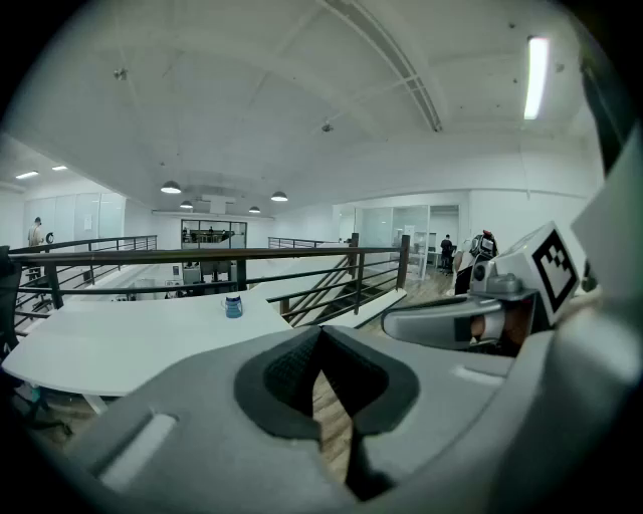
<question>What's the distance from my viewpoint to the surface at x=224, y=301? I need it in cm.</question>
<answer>~73.3 cm</answer>
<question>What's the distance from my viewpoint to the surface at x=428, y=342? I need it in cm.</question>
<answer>~10.4 cm</answer>
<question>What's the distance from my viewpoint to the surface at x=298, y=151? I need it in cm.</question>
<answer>~376.2 cm</answer>
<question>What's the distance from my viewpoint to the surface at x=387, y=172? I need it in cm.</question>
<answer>~340.9 cm</answer>
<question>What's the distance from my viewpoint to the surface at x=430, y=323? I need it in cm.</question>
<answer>~10.2 cm</answer>
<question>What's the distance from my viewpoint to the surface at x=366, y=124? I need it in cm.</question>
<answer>~272.4 cm</answer>
